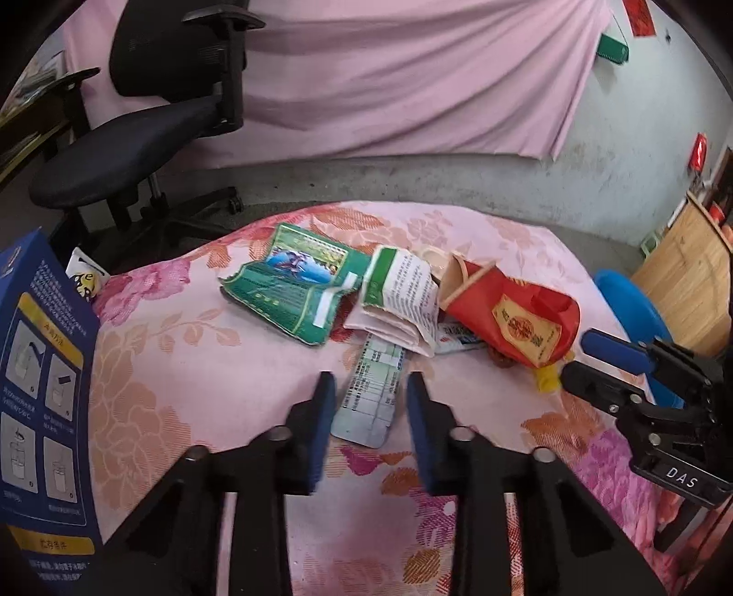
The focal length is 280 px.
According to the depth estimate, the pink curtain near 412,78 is 65.1 cm from the camera.
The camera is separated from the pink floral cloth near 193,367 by 11.0 cm.
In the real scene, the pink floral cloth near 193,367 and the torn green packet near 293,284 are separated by 6.9 cm, point to point.
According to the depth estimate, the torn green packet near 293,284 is 14.9 cm from the camera.
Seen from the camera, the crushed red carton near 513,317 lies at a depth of 15.5 cm.
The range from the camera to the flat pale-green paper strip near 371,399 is 11.8 cm.
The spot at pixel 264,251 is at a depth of 17.7 cm.
